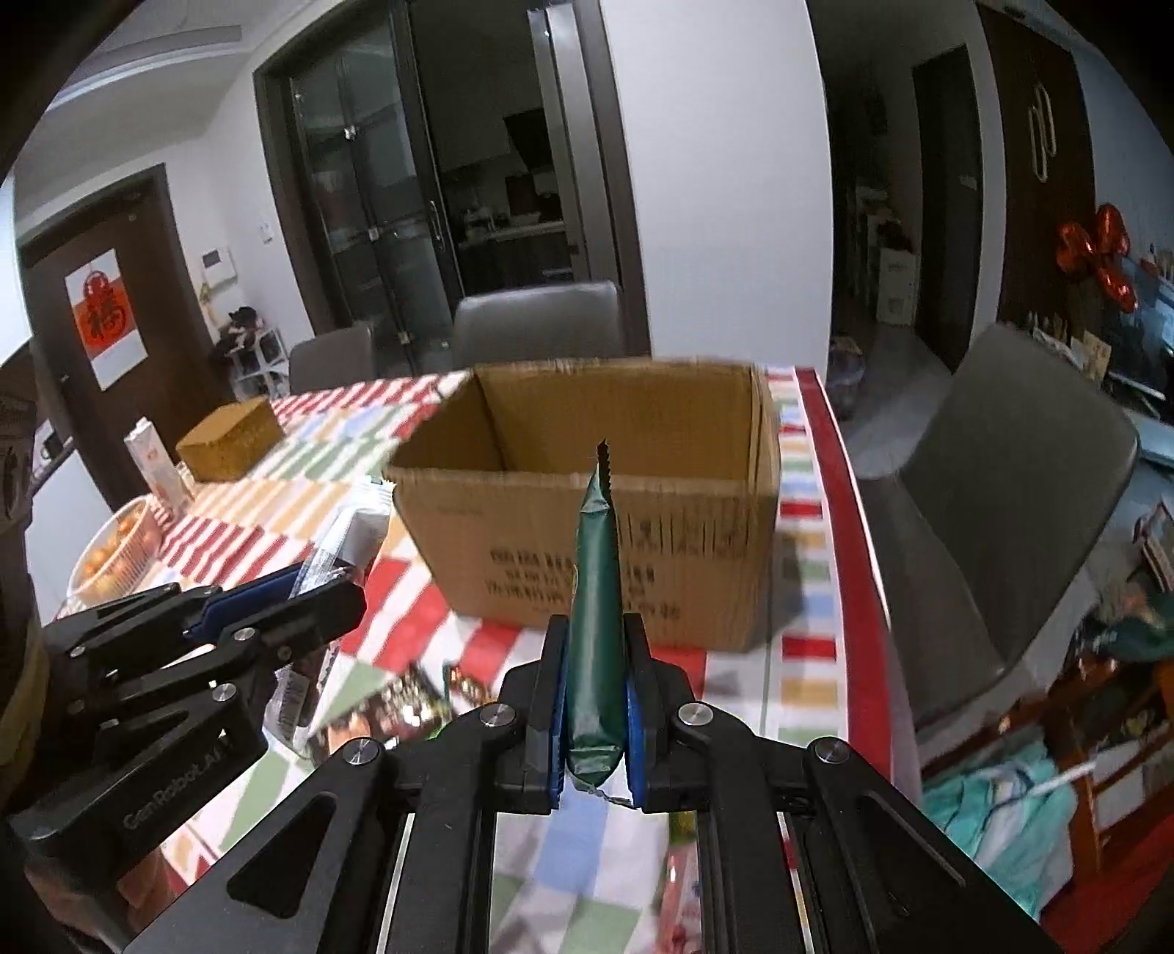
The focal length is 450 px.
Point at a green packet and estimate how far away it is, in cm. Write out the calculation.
Location: (596, 632)
Edges: (569, 616), (622, 616)
Apparent size = 622 - 569 = 53 px
Real size ≈ 1.2 cm
Distance from the camera = focal length * real size / apparent size = 450 * 1.2 / 53 = 10.2 cm
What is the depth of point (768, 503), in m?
0.198
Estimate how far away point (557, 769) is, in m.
0.069
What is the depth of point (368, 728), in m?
0.266
